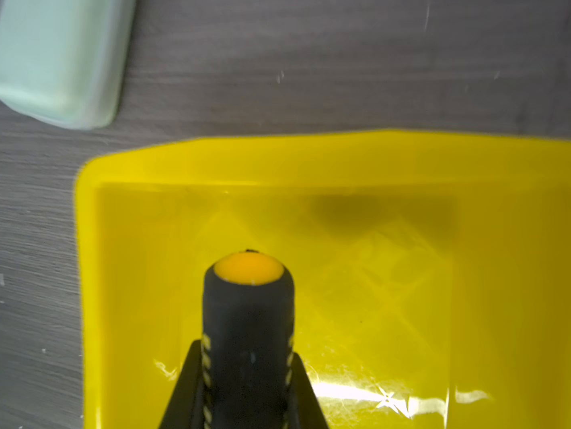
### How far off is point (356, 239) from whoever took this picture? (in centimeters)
16 cm

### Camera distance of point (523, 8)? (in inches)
5 in

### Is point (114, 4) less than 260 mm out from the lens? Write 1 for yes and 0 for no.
1

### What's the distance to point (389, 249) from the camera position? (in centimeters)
15 cm

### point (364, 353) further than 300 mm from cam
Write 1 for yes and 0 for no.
0

